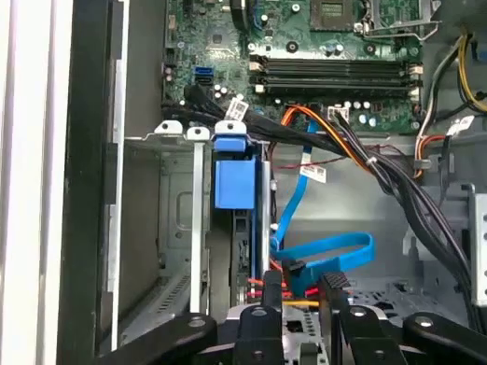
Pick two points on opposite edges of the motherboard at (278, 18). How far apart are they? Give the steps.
True size ≈ 25.5 cm
Edges: (167, 12), (436, 27)
Size in pixels = √((436 - 167)² + (27 - 12)²) = 269 px
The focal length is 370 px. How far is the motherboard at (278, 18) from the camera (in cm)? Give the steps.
Distance = focal length · true size / size in pixels = 370 · 25.5 / 269 = 35.1 cm
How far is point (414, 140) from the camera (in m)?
0.355
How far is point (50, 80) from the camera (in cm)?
36.2
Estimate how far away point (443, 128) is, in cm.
35.5
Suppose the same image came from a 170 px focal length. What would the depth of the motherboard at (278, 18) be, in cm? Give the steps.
Distance = focal length · true size / size in pixels = 170 · 25.5 / 269 = 16.1 cm
